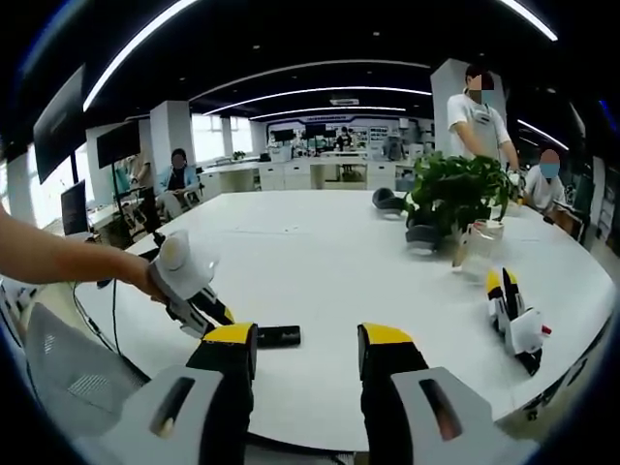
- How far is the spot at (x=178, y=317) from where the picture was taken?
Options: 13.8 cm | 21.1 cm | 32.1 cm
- 21.1 cm
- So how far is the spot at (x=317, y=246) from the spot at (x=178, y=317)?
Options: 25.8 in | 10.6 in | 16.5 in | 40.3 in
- 16.5 in
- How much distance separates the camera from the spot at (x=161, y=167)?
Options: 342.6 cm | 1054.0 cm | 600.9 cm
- 342.6 cm
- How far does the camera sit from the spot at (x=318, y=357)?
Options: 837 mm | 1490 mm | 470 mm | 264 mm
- 264 mm
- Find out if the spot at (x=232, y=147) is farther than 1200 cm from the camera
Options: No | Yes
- No
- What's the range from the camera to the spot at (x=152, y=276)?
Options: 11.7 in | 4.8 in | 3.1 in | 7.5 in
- 7.5 in
